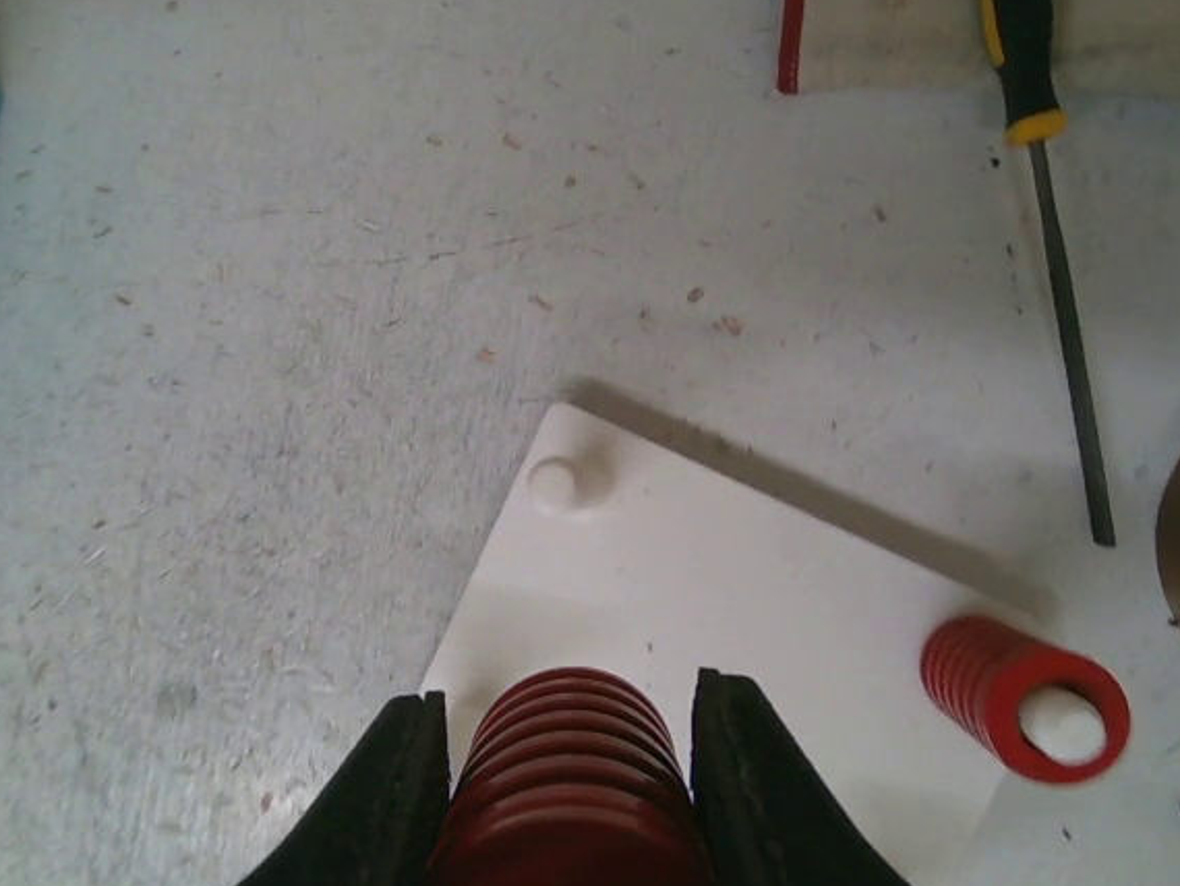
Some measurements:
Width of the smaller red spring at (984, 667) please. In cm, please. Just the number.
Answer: 2.6
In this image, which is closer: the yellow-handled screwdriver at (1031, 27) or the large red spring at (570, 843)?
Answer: large red spring
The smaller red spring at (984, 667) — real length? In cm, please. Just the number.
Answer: 5.4
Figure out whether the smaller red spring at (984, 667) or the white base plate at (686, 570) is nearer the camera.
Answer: smaller red spring
